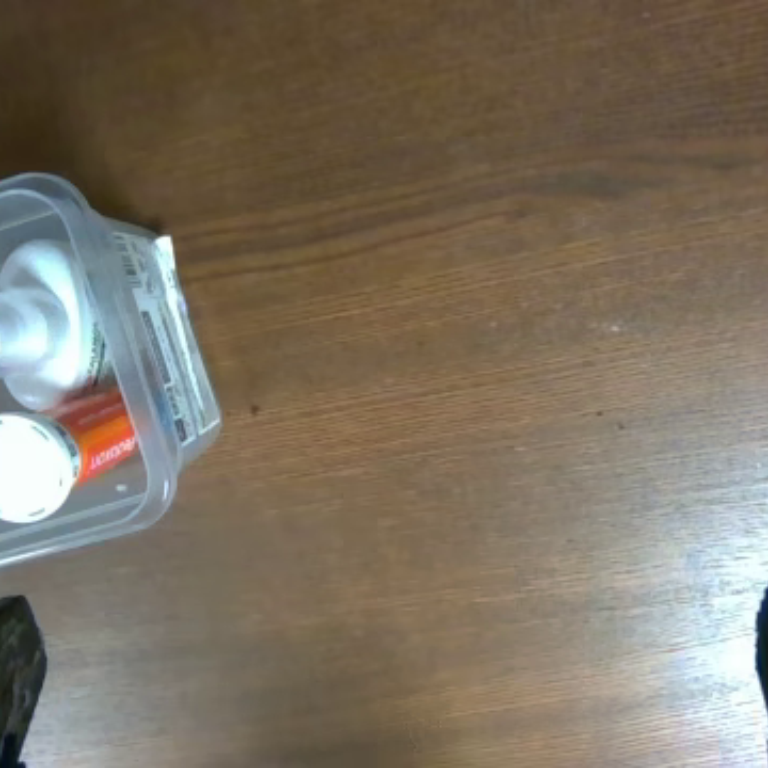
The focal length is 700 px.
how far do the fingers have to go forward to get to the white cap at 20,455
10.8 cm.

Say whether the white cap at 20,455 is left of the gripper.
Yes.

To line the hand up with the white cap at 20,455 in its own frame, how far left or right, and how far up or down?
Left 10.7 cm, down 3.6 cm.

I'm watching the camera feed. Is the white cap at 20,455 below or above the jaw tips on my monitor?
Above.

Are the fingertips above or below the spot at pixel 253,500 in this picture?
Below.

